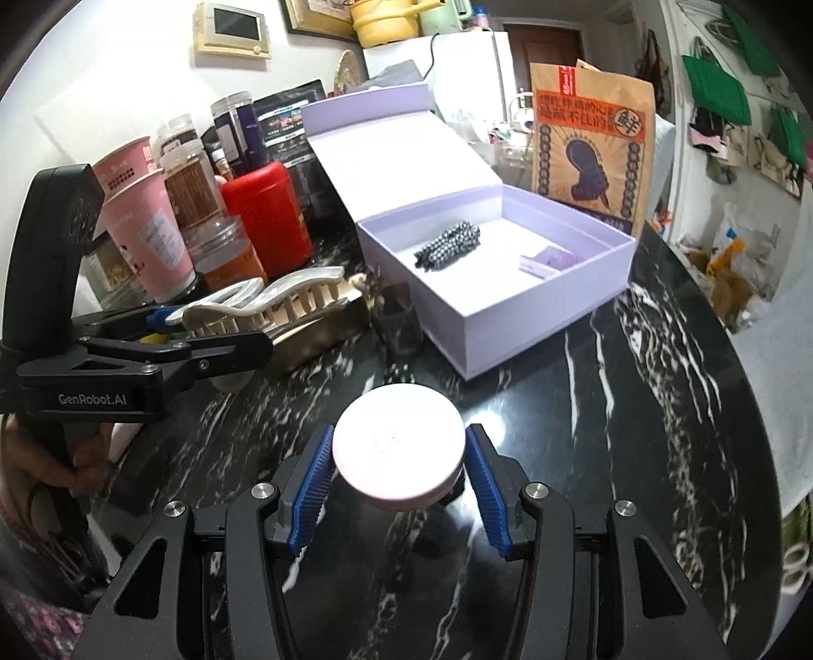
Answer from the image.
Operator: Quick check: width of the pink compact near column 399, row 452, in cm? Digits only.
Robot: 4.8
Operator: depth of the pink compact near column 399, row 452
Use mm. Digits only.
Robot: 105
